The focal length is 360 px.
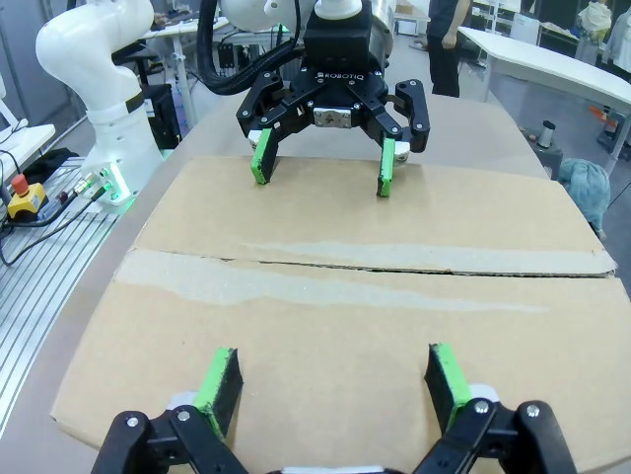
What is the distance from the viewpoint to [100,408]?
5.05 inches

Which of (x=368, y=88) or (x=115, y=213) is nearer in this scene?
(x=368, y=88)

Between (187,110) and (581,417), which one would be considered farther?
(187,110)

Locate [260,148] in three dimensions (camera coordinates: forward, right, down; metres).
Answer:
(0.258, -0.042, -0.073)

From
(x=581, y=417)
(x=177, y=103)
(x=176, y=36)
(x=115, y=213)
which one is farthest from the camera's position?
(x=177, y=103)

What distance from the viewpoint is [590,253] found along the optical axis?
0.627 ft

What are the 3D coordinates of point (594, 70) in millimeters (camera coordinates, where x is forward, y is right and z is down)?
(1295, 1468, -926)

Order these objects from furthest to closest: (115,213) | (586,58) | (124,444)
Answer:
1. (586,58)
2. (115,213)
3. (124,444)

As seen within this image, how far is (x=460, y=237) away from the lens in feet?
0.67

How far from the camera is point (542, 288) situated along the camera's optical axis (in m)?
0.17

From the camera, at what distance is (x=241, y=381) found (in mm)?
134

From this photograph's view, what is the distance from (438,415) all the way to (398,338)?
4.5cm

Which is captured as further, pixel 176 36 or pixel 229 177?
pixel 176 36

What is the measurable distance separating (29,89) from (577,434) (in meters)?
4.01

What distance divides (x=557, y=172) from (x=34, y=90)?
169.77 inches

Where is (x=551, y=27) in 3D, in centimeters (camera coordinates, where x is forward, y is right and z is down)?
(359.6, 338.0, -314.0)

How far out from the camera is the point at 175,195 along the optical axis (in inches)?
10.32

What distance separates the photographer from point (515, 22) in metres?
2.97

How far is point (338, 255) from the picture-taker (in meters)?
0.22

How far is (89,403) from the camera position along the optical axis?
129 mm

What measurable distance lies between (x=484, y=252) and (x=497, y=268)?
1.3 cm

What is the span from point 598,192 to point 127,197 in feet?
6.89

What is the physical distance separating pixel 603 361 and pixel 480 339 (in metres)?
0.08
